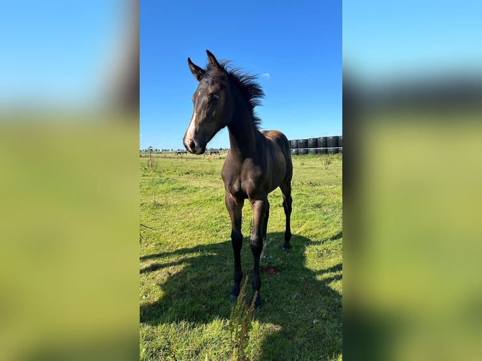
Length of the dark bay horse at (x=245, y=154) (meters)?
about 1.50 m
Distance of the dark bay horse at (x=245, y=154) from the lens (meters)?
about 1.71 m
